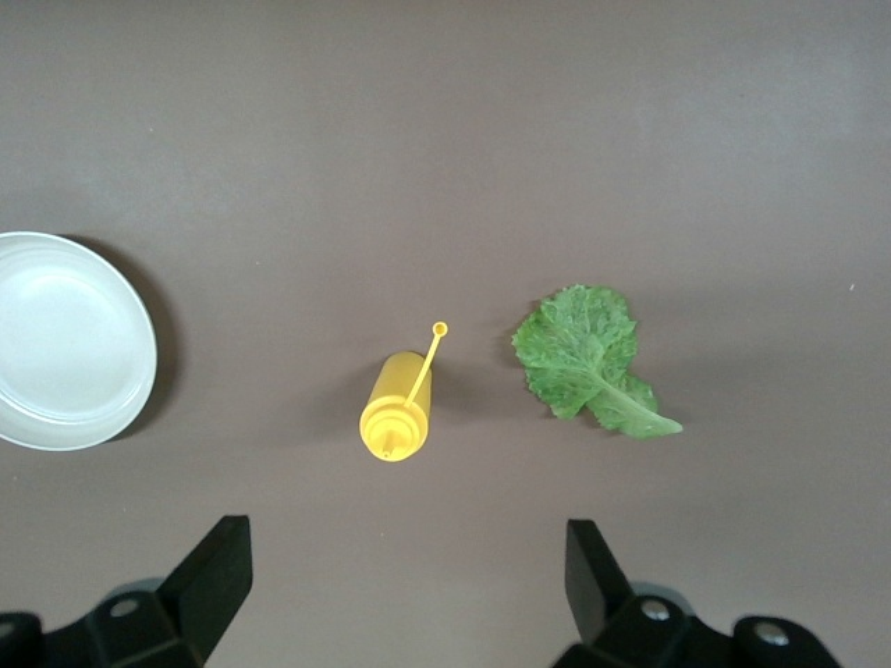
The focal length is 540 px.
Coming at the yellow squeeze bottle at pixel (394, 423) from the side opposite the green lettuce leaf at pixel (577, 344): is that the left or right in the camera image?
Answer:
left
If the image gets a direction arrow showing which way the green lettuce leaf at pixel (577, 344) must move to reach the gripper, does it point left or right?
Answer:
left
